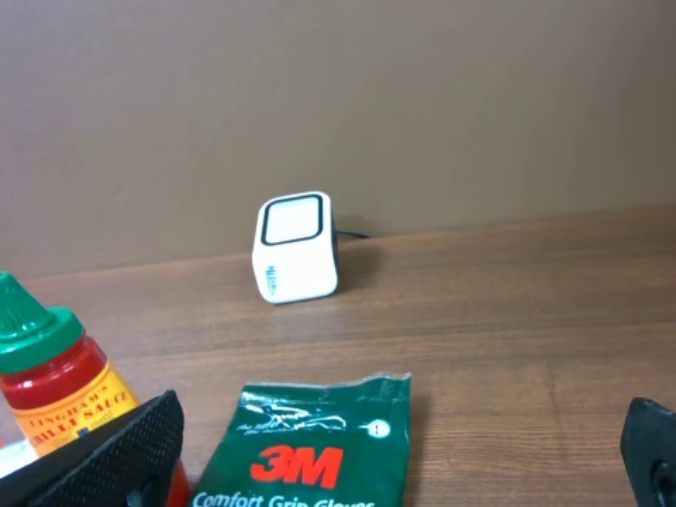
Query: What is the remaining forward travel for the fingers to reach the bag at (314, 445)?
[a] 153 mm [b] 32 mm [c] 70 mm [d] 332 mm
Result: a
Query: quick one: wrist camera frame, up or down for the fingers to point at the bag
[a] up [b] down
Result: b
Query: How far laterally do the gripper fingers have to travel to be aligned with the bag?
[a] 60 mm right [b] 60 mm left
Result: b
